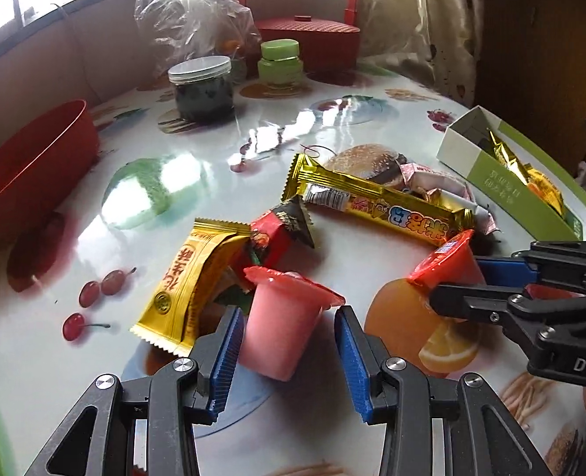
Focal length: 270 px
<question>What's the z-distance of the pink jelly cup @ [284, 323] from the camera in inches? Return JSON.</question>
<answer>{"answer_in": 4.1}</answer>
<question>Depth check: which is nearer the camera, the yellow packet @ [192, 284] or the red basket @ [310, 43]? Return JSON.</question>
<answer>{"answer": "yellow packet"}</answer>
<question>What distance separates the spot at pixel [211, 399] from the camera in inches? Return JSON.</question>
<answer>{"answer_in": 2.6}</answer>
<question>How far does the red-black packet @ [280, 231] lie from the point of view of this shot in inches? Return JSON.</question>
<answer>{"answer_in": 5.8}</answer>
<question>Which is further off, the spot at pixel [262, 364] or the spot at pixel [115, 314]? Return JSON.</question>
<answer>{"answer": "spot at pixel [115, 314]"}</answer>
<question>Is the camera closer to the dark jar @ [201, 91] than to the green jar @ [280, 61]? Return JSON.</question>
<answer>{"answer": true}</answer>
